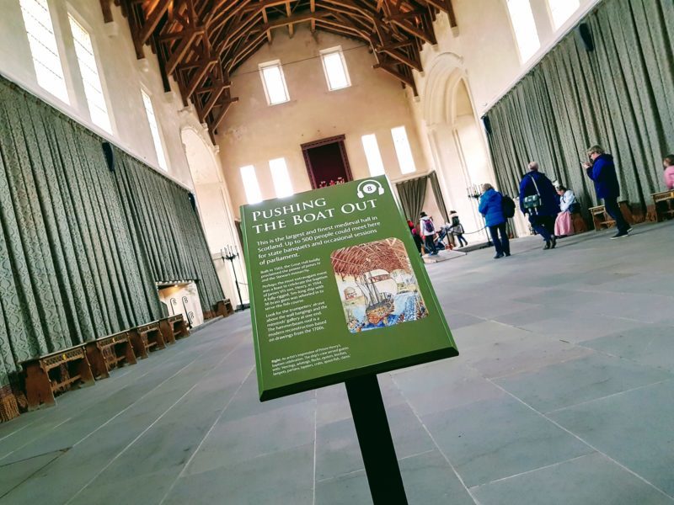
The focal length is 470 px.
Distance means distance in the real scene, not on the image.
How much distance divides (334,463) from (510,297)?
2.90 meters

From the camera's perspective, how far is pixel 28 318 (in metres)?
5.25

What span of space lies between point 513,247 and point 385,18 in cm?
918

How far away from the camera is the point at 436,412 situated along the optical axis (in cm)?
193

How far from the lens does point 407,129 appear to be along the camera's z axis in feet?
68.4

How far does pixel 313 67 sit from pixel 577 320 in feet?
66.9

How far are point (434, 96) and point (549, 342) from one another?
16.9 meters

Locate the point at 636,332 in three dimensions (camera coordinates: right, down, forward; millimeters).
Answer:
(1397, 371, 2197)

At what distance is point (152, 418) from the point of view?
294cm

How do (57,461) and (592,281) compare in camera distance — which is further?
(592,281)

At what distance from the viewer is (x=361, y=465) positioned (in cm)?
163

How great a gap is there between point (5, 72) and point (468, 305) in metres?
6.46

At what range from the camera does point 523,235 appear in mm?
13367

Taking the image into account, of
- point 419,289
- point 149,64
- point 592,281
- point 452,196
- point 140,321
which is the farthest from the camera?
point 452,196

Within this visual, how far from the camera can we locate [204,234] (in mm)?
15227

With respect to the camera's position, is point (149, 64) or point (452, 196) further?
point (452, 196)

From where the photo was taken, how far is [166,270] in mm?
10625

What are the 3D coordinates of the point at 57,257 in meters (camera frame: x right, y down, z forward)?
(-3.72, 0.07, 6.27)

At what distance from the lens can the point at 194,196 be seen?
15.0m

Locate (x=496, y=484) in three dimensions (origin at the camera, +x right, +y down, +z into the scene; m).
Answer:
(0.44, 0.64, 1.29)

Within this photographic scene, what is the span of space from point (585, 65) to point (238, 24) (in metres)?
12.8

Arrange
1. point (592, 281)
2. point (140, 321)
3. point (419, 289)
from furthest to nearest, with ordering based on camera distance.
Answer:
point (140, 321) > point (592, 281) > point (419, 289)

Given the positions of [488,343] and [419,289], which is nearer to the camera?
[419,289]
